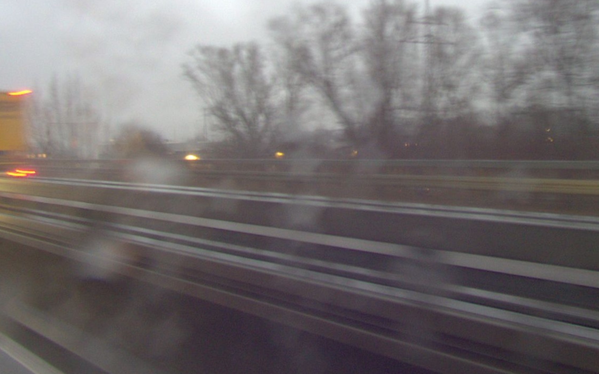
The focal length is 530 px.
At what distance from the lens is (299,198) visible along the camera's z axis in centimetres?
1671

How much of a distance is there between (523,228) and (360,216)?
4021mm

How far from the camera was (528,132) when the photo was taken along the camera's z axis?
18755 mm

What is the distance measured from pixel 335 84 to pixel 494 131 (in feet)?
73.0

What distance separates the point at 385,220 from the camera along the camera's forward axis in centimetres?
1124

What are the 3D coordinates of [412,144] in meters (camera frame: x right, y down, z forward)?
(4.18, -1.52, 19.22)

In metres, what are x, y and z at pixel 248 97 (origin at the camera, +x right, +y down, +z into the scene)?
(-5.86, -10.18, 61.88)

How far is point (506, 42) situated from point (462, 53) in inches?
233

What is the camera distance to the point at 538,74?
104ft

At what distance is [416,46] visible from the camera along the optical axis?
46.0m

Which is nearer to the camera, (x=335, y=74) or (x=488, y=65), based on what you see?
(x=335, y=74)

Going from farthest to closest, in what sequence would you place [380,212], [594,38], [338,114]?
[338,114] → [594,38] → [380,212]

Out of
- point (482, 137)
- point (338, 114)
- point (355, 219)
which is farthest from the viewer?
point (338, 114)

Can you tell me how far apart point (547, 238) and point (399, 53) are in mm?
35869

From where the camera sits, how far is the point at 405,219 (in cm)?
1099

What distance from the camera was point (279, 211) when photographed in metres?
13.4

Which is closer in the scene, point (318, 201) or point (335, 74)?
point (318, 201)

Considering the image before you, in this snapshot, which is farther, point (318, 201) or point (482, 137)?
point (482, 137)

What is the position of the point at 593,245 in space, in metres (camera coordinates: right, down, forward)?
(6.42, 1.24, 11.26)

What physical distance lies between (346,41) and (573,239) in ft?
96.2

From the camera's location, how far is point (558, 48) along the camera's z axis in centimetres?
3267

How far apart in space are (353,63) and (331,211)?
31.6 metres

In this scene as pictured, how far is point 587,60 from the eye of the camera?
98.3 ft
